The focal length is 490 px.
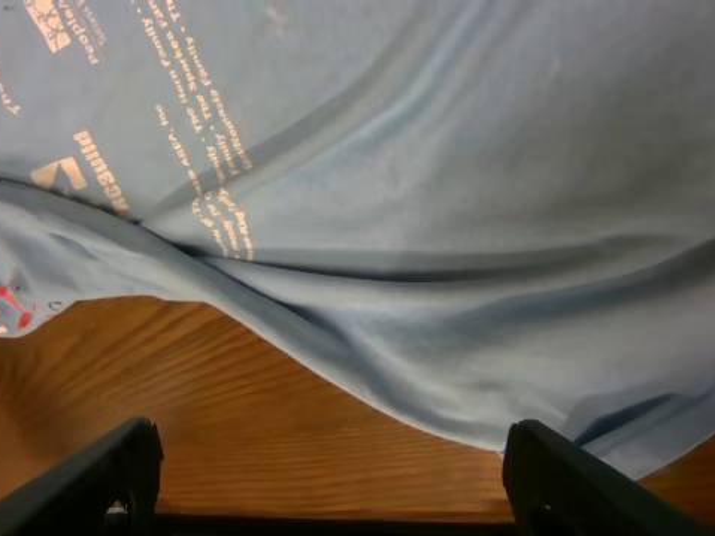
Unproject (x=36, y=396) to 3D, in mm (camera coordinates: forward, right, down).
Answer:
(441, -305, 122)

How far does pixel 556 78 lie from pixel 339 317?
15.2 cm

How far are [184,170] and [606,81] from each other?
0.638ft

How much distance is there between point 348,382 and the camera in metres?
0.274

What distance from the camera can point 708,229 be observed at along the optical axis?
18.2 centimetres

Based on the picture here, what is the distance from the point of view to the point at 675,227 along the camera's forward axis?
18.5cm

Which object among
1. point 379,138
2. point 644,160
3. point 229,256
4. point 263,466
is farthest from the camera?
point 263,466

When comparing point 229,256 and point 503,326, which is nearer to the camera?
point 503,326

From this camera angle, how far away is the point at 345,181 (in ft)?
0.728

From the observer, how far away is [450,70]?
184 millimetres

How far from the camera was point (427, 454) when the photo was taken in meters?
0.291

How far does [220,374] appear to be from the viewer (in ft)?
1.061

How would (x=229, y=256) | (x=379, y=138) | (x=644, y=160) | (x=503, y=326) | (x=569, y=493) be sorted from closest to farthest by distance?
(x=569, y=493) < (x=644, y=160) < (x=379, y=138) < (x=503, y=326) < (x=229, y=256)

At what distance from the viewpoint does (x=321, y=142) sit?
216 millimetres

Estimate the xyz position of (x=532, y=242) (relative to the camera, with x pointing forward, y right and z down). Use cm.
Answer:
(20.7, 7.3, -1.1)

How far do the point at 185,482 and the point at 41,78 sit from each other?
1.100ft

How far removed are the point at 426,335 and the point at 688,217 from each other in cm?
12.1

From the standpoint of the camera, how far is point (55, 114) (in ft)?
0.854

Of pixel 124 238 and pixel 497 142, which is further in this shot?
pixel 124 238

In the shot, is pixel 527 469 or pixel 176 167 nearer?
pixel 527 469

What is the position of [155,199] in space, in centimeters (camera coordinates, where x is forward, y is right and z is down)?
(26.6, -11.3, -3.9)

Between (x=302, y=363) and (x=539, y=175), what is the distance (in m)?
0.163

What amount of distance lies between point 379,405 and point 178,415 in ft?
0.597
